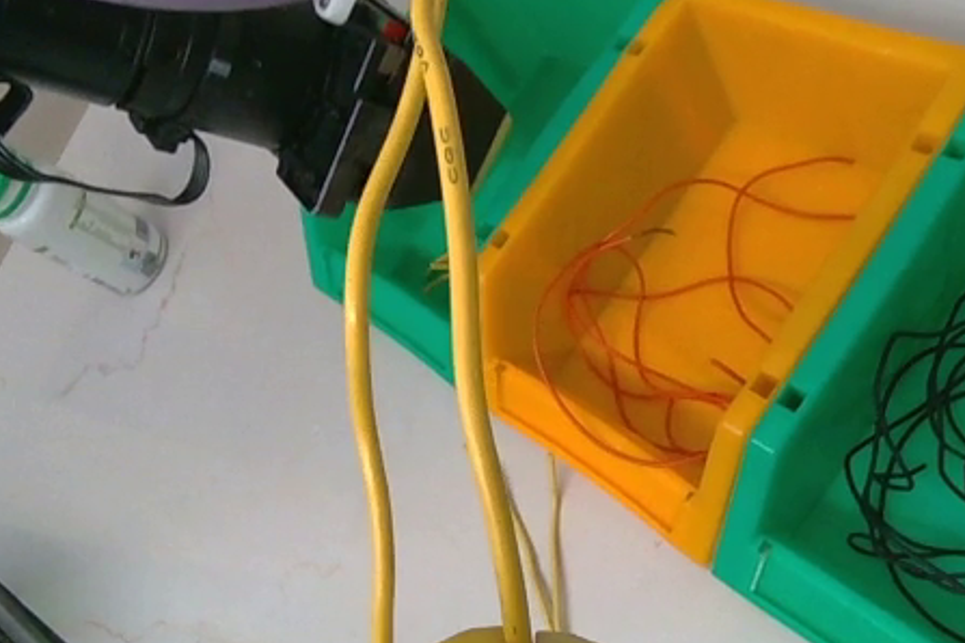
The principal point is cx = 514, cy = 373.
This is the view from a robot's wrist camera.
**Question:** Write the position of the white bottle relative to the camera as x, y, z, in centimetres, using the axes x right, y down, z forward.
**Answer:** [-24.9, -8.4, 48.3]

